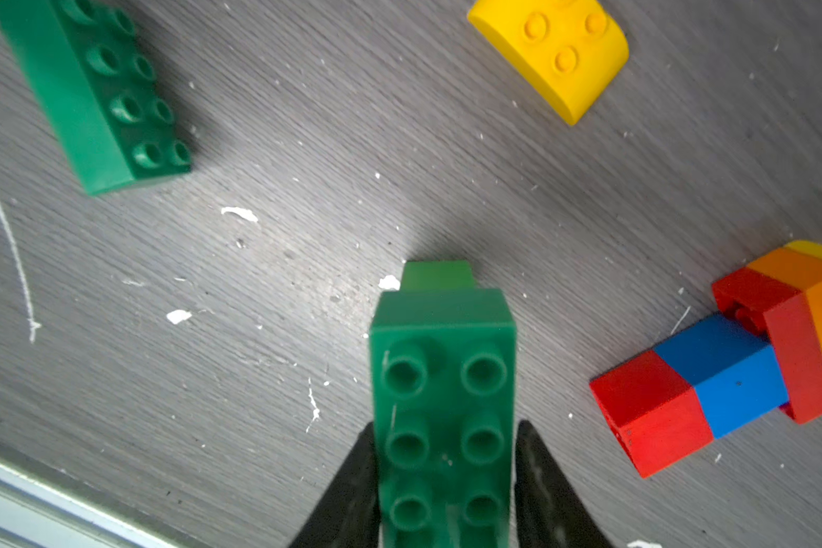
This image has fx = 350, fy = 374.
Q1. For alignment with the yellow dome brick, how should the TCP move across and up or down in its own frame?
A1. right by 3.4 cm / up by 9.3 cm

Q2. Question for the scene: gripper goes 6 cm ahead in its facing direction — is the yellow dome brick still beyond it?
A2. yes

